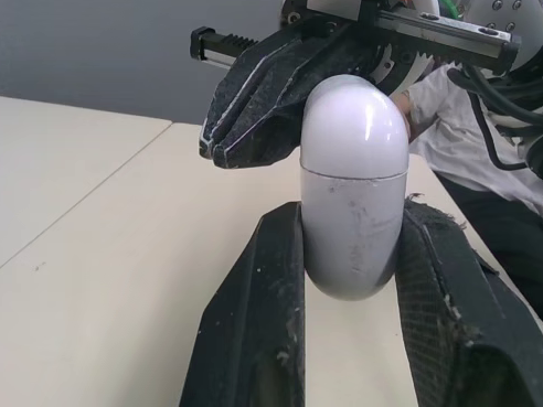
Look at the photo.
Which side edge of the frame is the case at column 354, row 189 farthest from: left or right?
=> left
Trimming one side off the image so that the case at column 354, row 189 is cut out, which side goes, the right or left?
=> right
